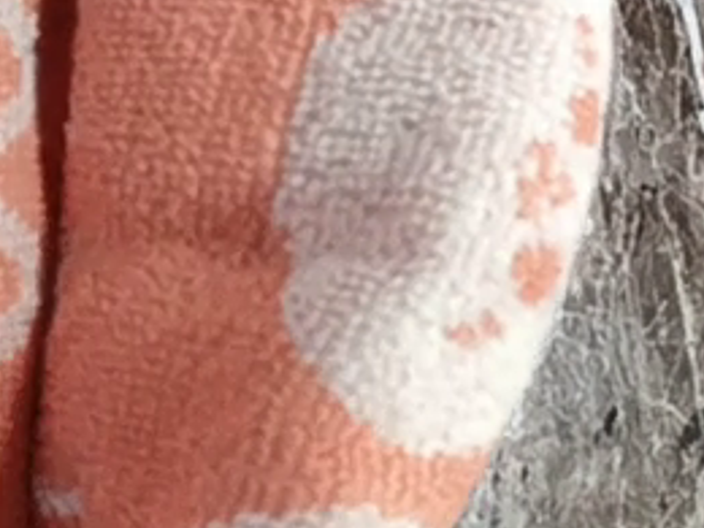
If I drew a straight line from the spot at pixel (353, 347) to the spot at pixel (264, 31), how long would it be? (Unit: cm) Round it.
3 cm.
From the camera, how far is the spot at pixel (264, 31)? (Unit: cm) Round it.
8 cm.
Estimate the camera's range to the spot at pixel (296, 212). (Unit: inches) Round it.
3 in.
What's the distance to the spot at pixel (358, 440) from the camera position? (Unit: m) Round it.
0.07 m.
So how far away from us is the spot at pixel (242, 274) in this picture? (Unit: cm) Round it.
8 cm.
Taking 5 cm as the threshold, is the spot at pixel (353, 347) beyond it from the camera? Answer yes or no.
Yes.
